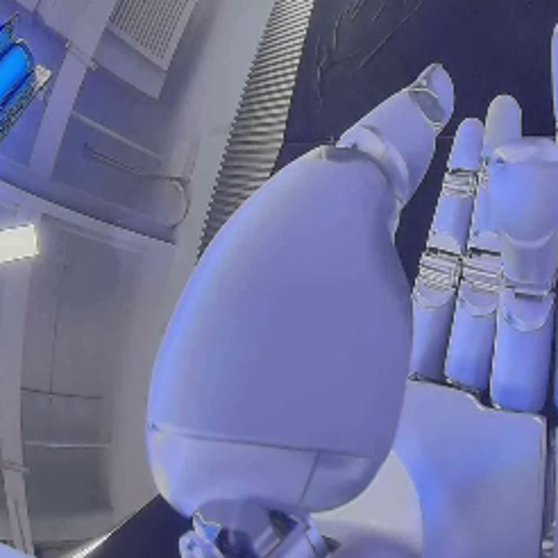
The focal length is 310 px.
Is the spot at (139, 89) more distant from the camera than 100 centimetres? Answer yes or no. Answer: Yes.
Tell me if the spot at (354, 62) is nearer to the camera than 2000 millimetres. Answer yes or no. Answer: Yes.
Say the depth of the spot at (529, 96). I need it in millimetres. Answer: I'd estimate 510 millimetres.
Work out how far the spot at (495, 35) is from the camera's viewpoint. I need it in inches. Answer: Depth: 22.5 inches.
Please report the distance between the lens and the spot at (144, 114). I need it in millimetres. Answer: About 1682 millimetres.
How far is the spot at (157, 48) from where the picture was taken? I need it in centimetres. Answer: Maybe 158.2 centimetres.
